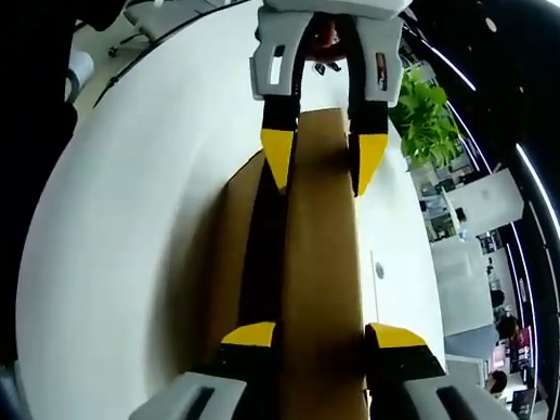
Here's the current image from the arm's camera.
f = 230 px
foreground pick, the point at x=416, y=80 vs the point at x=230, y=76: point at x=230, y=76
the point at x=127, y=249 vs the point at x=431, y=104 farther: point at x=431, y=104
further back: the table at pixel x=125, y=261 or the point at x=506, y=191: point at x=506, y=191
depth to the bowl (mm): Not in the image
